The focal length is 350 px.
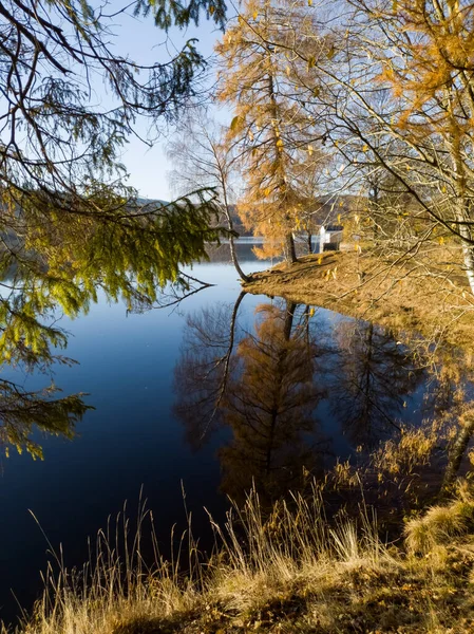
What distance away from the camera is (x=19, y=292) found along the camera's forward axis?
5301mm

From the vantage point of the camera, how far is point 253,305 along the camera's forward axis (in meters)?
17.4

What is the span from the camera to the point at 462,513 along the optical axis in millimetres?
3441

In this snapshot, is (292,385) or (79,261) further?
(292,385)

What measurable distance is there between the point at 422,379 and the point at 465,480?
177 inches

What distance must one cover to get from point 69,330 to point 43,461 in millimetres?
9265

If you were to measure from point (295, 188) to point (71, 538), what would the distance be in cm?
1358

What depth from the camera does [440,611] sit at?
2.07 m

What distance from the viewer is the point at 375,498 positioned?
4590 mm

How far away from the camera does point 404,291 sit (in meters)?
13.6

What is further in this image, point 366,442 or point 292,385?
point 292,385

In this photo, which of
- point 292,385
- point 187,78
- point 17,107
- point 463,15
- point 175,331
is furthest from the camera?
point 175,331

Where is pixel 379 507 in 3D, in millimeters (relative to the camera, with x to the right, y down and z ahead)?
(1752, 2343, 4363)

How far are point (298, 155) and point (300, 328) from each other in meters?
6.65

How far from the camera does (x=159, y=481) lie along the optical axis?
202 inches

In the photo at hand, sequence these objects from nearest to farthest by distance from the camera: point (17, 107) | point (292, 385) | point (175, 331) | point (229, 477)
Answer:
point (17, 107)
point (229, 477)
point (292, 385)
point (175, 331)

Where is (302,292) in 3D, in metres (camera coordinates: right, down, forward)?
(3.15, -1.19, 17.09)

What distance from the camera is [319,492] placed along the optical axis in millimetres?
4598

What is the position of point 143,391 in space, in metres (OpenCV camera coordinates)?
(-2.24, 1.78, 8.48)

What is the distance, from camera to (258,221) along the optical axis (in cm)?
1519

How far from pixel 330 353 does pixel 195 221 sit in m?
7.70

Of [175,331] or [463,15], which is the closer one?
[463,15]

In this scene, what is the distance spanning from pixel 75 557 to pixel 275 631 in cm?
275
